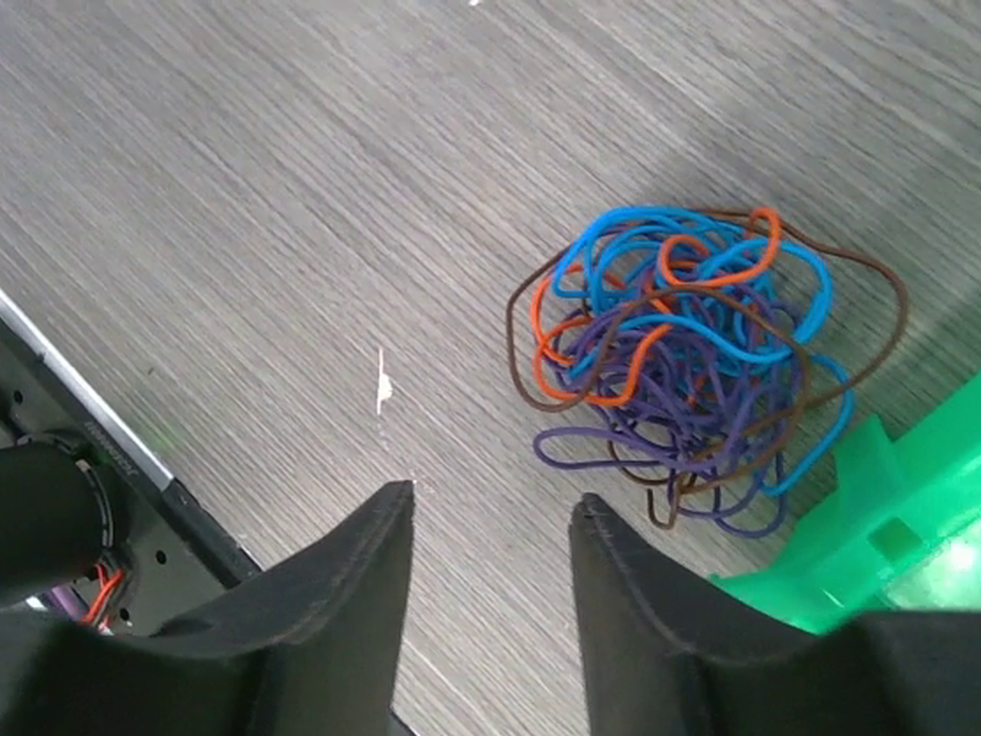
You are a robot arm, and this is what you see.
Is 4 cm more than the distance from the fingertips to the green tray near (x=958, y=532)?
No
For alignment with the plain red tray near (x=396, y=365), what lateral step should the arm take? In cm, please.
No plain red tray visible
